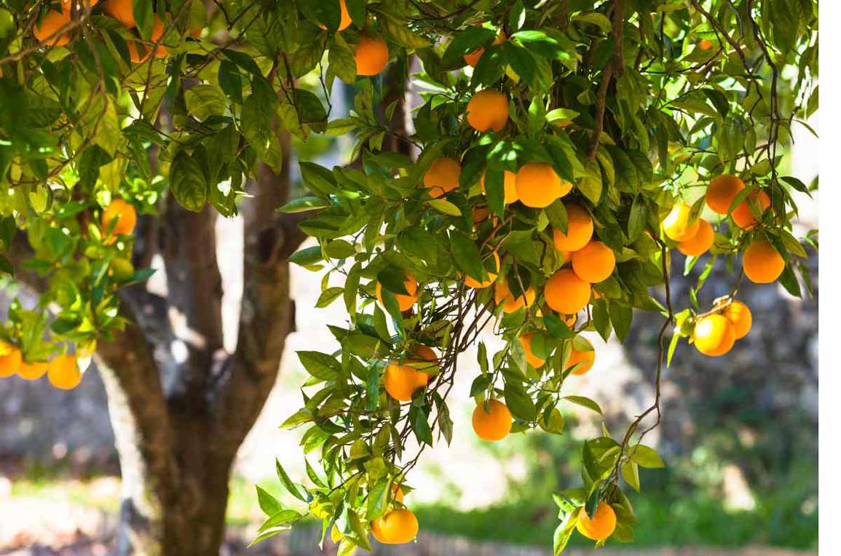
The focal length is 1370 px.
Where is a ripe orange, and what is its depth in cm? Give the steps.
Location: (540, 185)
Edge pixels: (516, 180), (569, 191)
Size in the image = √((569 - 516)² + (191 - 180)²) = 54 px
True size ≈ 7.3 cm
Distance = focal length · true size / size in the image = 1370 · 7.3 / 54 = 185.2 cm
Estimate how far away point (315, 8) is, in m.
1.86
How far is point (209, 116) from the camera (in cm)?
223.2
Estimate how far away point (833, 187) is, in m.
1.62
